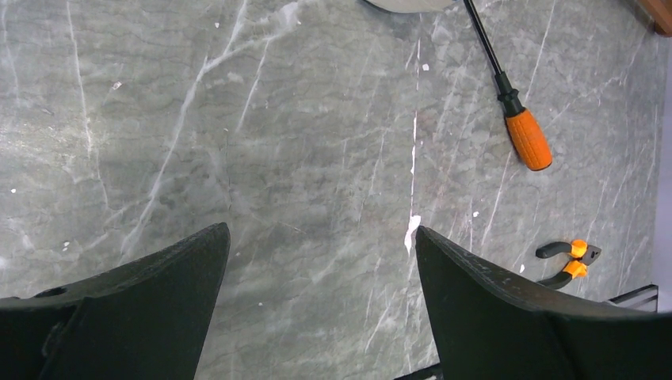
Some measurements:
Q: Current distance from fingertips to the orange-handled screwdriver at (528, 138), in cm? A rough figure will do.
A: Looks like 27 cm.
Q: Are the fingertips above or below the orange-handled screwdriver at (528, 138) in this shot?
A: The fingertips appear below the orange-handled screwdriver at (528, 138) in the shot.
